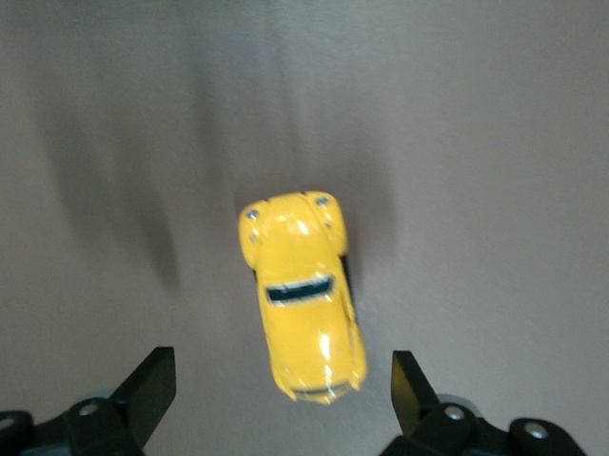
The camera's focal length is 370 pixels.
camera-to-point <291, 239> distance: 15 centimetres
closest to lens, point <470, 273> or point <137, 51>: point <137, 51>
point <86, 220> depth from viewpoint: 18 centimetres
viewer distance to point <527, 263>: 19 centimetres
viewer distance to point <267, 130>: 17 centimetres
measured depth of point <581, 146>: 17 centimetres
